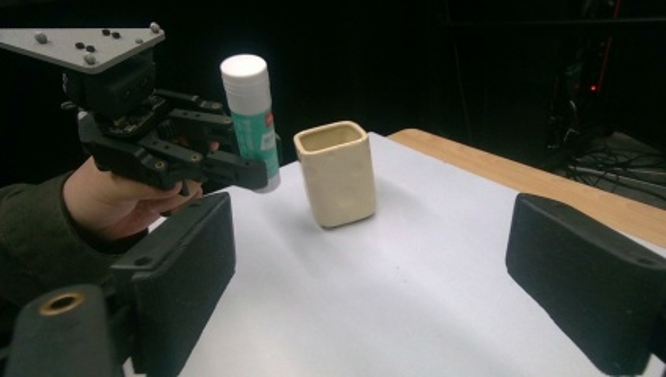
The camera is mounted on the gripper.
If the cup and the small bottle at <244, 68> got mixed up and traded places, where would the small bottle at <244, 68> sit relative to the cup afterward, right or left?
Right.

Turned a quarter turn counterclockwise, would the cup sit above the small bottle at <244, 68> in the picture?
Yes.

